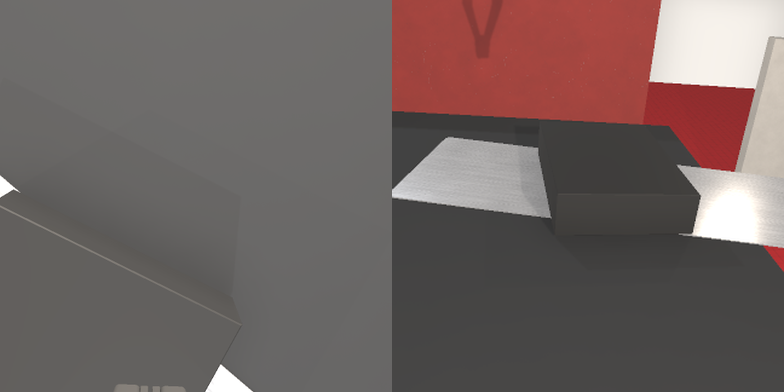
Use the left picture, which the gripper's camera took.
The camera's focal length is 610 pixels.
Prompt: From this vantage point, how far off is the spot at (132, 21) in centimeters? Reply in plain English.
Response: The spot at (132, 21) lies at roughly 37.7 cm from the camera.

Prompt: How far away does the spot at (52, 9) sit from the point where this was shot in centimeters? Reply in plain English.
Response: The camera sees the spot at (52, 9) at a depth of 37.3 cm.

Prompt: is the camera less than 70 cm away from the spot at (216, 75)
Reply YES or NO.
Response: YES

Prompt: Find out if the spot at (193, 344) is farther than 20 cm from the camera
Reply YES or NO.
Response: YES

